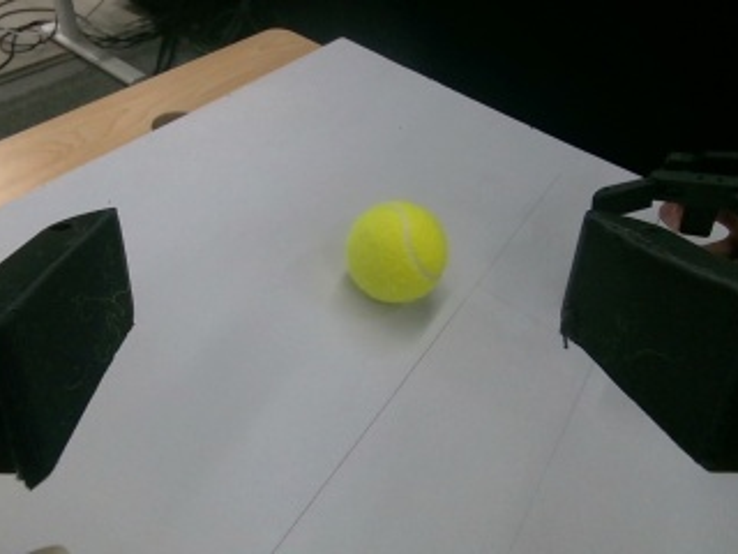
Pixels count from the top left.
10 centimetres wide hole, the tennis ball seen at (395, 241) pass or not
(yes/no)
Yes.
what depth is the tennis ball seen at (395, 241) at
Roughly 11.9 inches.
